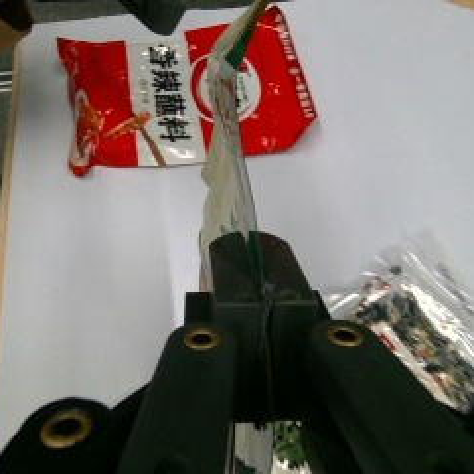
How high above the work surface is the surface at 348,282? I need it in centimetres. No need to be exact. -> 0 cm
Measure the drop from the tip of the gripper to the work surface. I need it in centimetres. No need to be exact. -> 20 cm
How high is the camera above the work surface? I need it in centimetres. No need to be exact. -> 30 cm
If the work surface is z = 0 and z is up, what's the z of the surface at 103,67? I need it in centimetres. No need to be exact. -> 2 cm
